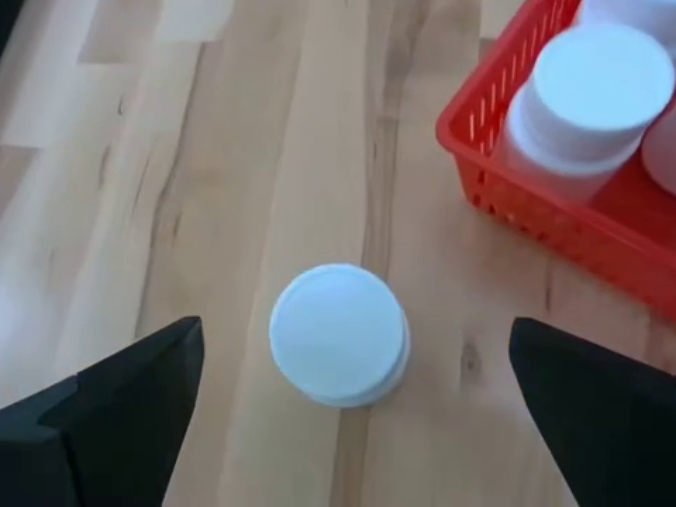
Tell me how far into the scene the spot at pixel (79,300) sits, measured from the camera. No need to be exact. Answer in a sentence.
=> The photo places the spot at pixel (79,300) at a depth of 21 cm.
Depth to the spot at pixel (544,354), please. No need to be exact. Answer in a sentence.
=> The z-distance from the camera to the spot at pixel (544,354) is 9 cm.
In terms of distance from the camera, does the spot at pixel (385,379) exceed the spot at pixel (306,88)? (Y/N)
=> N.
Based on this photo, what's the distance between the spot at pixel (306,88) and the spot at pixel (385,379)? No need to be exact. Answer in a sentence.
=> The vector from the spot at pixel (306,88) to the spot at pixel (385,379) has a length of 16 cm.
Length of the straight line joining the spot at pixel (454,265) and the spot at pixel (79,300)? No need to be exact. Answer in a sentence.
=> Going straight from the spot at pixel (454,265) to the spot at pixel (79,300) covers 17 cm.
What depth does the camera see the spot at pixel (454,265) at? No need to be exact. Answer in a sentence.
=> Judging by eye, the spot at pixel (454,265) is 19 cm from the camera.
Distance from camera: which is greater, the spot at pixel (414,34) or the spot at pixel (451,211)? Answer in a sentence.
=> In this photo, of the spot at pixel (414,34) and the spot at pixel (451,211), the more distant one is the spot at pixel (414,34).
